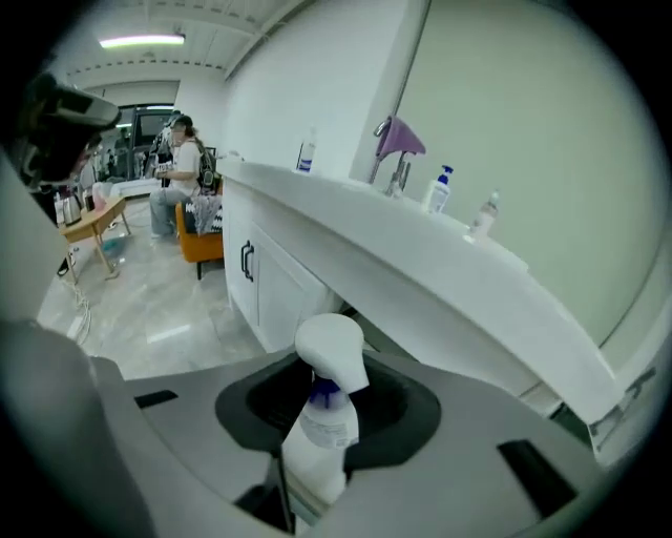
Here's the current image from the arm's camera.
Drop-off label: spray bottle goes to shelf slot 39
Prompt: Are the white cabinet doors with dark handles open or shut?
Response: Shut

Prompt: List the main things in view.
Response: Spray bottle, gripper, white counter, cabinet, pump bottle, faucet, mirror, orange chair, wooden table, seated person

Prompt: Taking depth into account, what's the distance between the surface at (390,130) and the surface at (196,211), in cm? Leave out the unit.
Response: 102.4

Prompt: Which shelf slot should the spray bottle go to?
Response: Slot 39

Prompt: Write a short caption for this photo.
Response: Gripper at a spray bottle beside a white counter

Prompt: Compute the norm of the vector from the surface at (395,231) to the purple cover located at (397,143). In cm, please. Leave out the unit.
Response: 45.1

